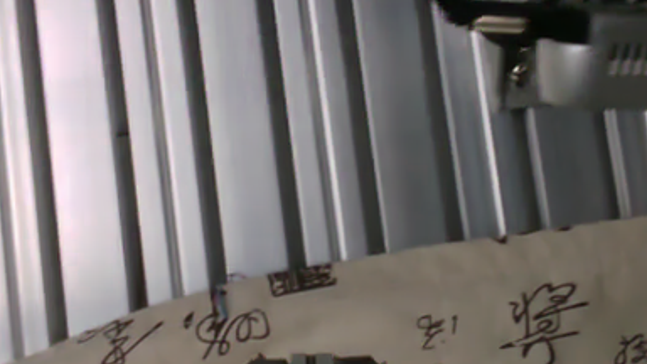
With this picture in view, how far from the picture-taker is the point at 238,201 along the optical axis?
378mm

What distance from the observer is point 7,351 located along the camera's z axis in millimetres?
375

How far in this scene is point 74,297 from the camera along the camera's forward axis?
0.376m

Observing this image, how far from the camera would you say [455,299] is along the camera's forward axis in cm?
36.7

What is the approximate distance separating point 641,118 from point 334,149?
15.4 centimetres

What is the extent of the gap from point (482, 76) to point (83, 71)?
20.0cm

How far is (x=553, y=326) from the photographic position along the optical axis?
0.369 m

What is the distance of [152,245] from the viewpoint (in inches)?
14.85

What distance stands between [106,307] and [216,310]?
57 mm

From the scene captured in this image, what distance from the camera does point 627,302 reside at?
37.0 centimetres

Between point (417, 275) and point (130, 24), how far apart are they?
0.190 metres

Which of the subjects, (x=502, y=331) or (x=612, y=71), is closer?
(x=612, y=71)

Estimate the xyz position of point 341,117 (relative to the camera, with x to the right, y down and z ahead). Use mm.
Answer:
(9, -33, 380)

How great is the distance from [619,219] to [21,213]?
293 millimetres

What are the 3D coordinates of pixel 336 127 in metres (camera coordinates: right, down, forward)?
(0.006, -0.027, 0.380)

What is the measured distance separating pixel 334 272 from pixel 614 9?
0.211 meters

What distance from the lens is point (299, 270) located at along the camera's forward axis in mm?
374

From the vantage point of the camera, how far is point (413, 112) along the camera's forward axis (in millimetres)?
380

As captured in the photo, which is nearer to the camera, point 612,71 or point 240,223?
point 612,71

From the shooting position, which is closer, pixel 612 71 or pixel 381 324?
pixel 612 71

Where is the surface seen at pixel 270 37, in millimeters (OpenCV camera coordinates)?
(-27, -73, 382)
